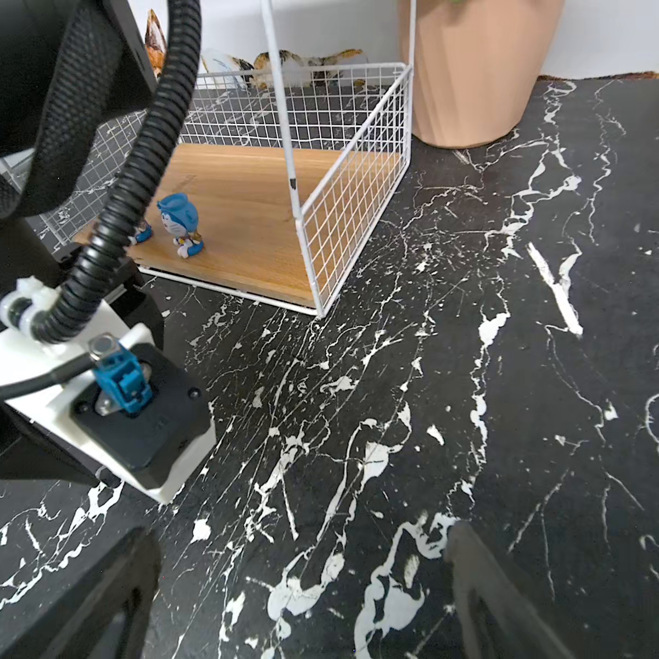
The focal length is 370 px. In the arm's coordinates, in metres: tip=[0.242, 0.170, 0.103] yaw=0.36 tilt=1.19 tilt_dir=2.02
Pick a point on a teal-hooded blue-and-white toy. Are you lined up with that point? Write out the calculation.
Teal-hooded blue-and-white toy: pixel (179, 213)
Where the gripper would land if lowered vertically: (349, 601)
Offset right in the picture ~ -0.112 m
Offset up in the picture ~ 0.231 m
Picture right, in the arm's axes = (cos(yaw), sin(yaw)) = (cos(0.36), sin(0.36)) = (0.936, 0.352)
Picture up, in the arm's axes = (-sin(yaw), cos(yaw)) = (-0.352, 0.936)
Move = offset right * picture right + offset up * picture up = -0.112 * (0.936, 0.352) + 0.231 * (-0.352, 0.936) = (-0.186, 0.177) m
Goal = tip + move = (0.242, 0.170) + (-0.186, 0.177) = (0.056, 0.347) m
Length of the move = sqrt((-0.186)**2 + 0.177**2) = 0.257 m
Lined up (within 0.02 m)? 0.257 >= 0.02, so no
